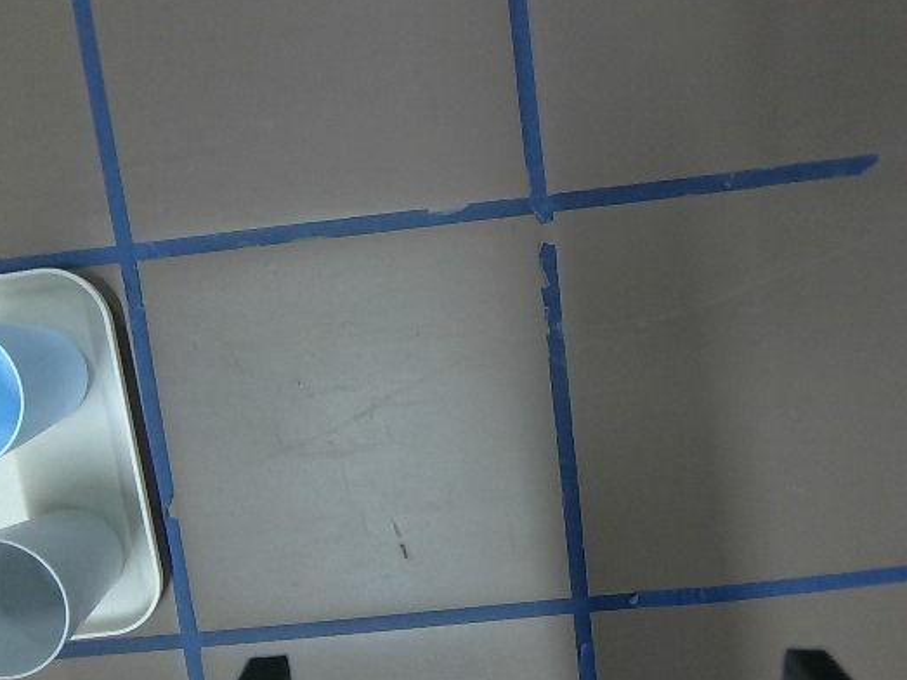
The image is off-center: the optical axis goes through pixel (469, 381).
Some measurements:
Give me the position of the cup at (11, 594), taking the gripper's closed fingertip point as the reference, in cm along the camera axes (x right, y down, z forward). (-27.3, 6.3, 29.5)
